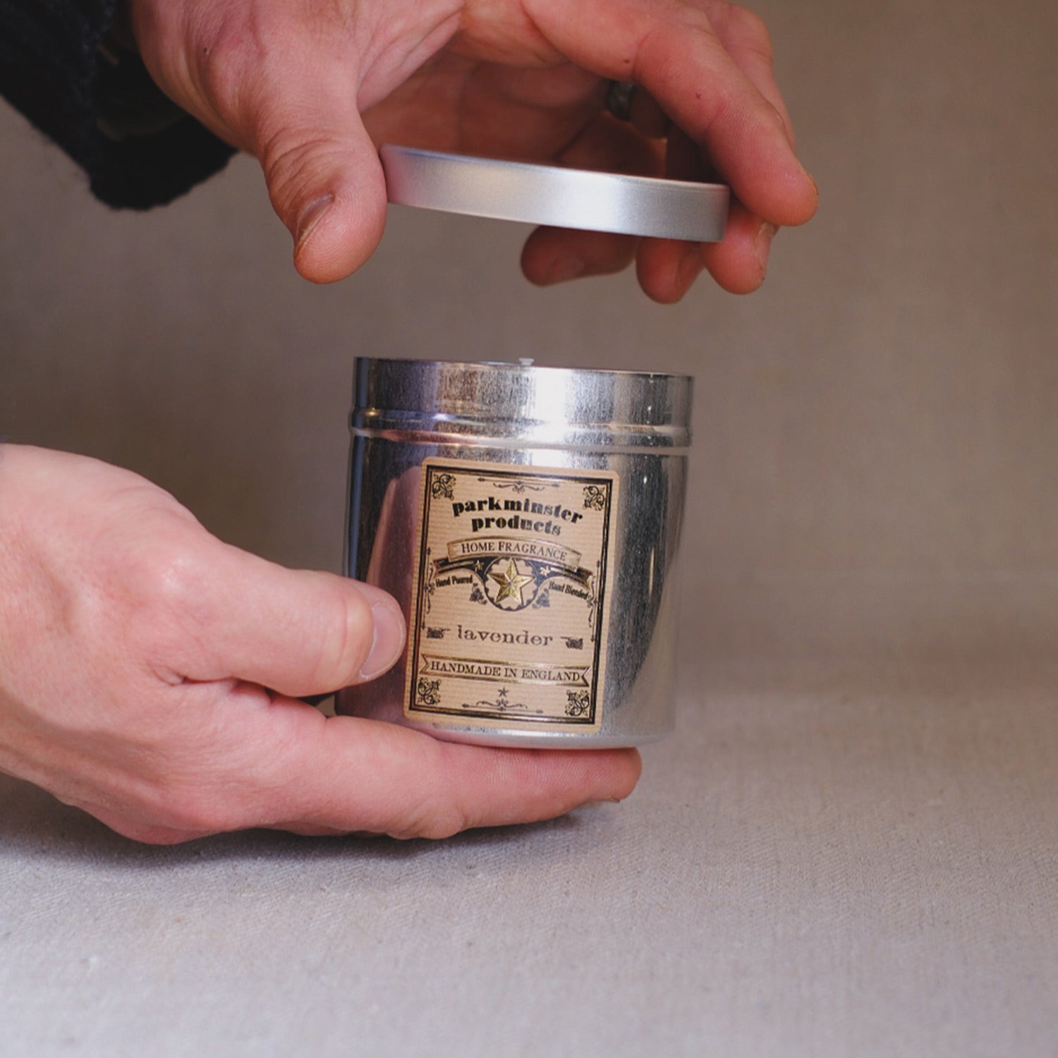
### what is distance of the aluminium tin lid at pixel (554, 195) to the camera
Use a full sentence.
Relative to the camera, the aluminium tin lid at pixel (554, 195) sits at a depth of 18.7 inches.

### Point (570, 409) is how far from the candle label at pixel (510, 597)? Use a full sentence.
distance from the candle label at pixel (510, 597) to point (570, 409) is roughly 1.7 inches

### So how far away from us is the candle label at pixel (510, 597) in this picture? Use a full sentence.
From where the picture was taken, the candle label at pixel (510, 597) is about 18.1 inches away.

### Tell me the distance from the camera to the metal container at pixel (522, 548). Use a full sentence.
The depth of the metal container at pixel (522, 548) is 18.1 inches.

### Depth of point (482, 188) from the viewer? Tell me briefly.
The depth of point (482, 188) is 18.7 inches.

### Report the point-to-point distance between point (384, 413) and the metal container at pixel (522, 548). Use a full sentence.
From point (384, 413) to the metal container at pixel (522, 548) it is 1.8 inches.

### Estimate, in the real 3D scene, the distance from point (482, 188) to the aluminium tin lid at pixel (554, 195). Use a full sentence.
Measured in 3D, the distance from point (482, 188) to the aluminium tin lid at pixel (554, 195) is 0.6 inches.

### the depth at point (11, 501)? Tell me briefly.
The distance between the lens and point (11, 501) is 17.2 inches.

